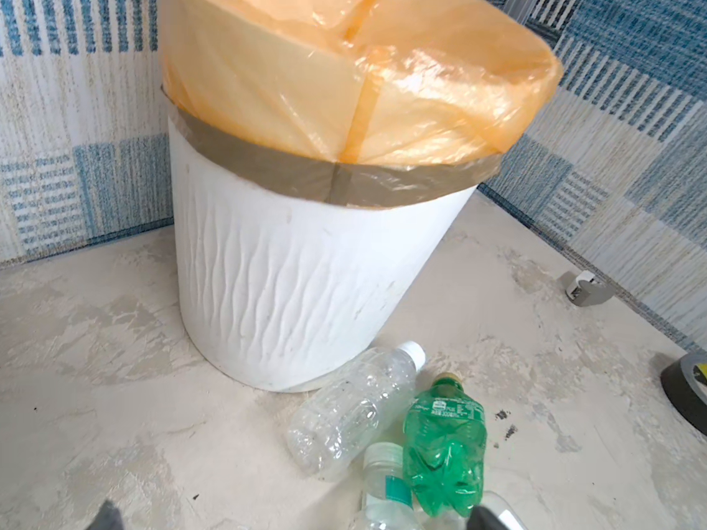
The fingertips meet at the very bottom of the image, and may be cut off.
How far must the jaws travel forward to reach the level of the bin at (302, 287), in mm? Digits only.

201

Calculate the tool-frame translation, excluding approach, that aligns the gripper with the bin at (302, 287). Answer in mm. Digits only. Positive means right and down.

[9, 45]

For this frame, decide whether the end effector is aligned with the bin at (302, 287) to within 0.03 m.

no

